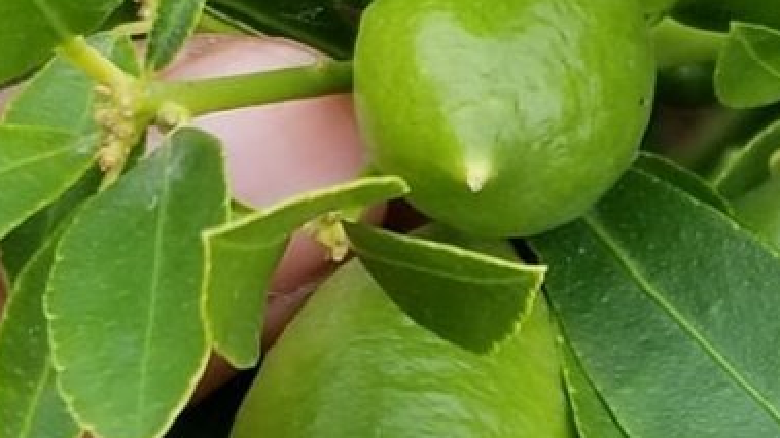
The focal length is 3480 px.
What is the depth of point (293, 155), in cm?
36.4
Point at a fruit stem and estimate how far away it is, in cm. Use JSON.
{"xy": [245, 89], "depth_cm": 30.7}
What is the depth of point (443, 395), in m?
0.32
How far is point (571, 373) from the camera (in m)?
0.32
